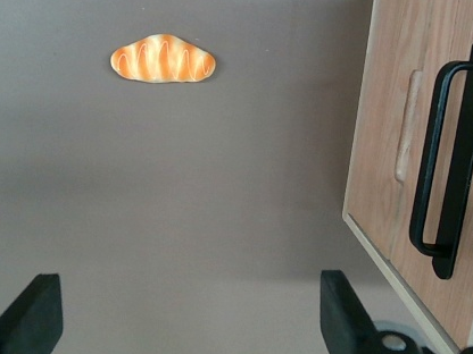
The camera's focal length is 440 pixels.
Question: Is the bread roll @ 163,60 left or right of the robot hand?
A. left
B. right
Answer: A

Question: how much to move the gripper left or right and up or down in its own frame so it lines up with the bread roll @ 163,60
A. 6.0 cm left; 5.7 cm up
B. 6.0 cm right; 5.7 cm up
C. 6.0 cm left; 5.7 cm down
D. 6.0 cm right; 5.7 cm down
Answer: A

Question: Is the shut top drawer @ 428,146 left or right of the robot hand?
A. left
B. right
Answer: B

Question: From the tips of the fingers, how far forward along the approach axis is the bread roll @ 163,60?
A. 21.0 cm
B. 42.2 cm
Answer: B

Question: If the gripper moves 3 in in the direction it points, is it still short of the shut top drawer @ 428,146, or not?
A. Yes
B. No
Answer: A

